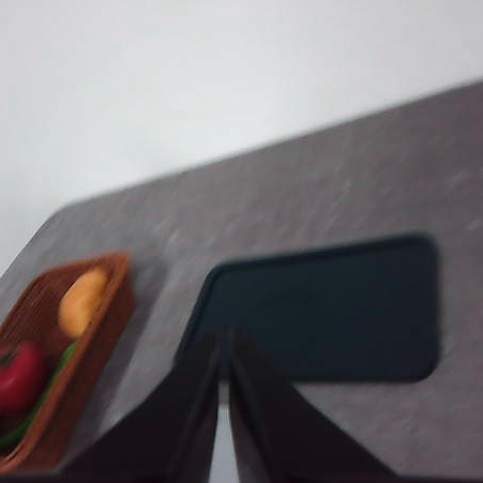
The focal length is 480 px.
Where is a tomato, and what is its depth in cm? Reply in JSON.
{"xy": [10, 380], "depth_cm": 54.9}
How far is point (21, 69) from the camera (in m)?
0.84
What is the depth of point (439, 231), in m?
0.48
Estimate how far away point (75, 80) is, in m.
0.83
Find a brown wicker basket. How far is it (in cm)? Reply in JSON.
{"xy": [33, 316], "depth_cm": 68.5}
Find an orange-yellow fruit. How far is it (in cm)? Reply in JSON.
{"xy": [80, 302], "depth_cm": 58.8}
